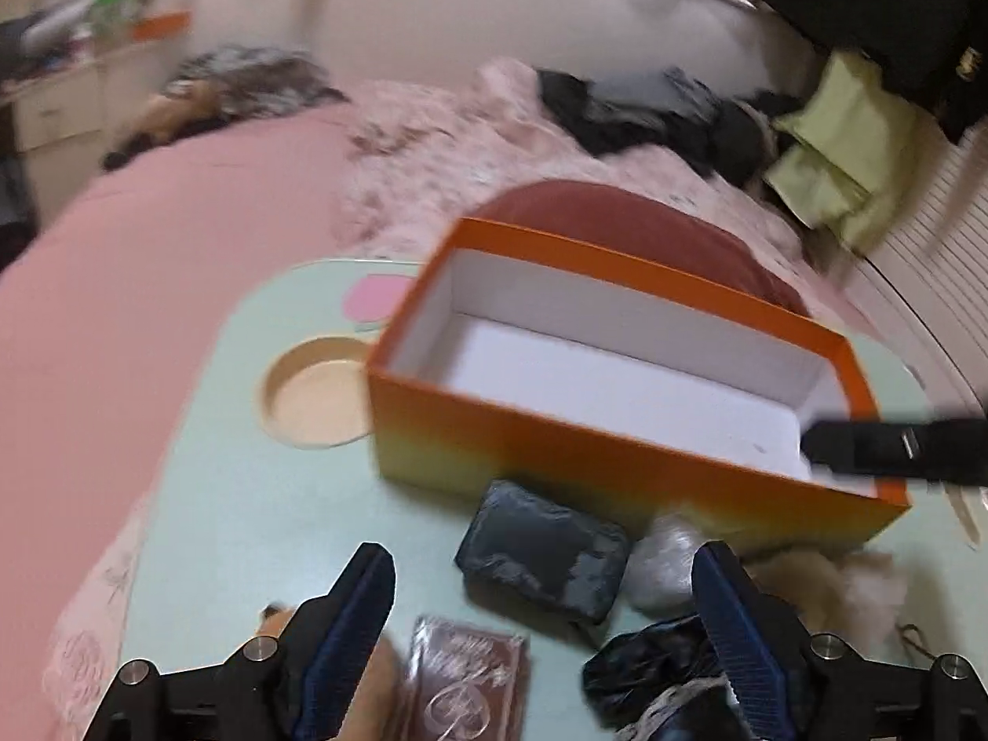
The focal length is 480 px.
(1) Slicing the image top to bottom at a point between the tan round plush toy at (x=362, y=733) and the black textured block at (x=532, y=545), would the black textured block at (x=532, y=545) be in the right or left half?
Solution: Right.
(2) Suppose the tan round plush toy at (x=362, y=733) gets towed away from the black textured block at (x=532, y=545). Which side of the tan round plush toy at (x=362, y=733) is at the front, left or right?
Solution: Left.
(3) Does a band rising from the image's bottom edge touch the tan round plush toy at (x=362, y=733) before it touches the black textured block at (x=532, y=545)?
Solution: Yes.
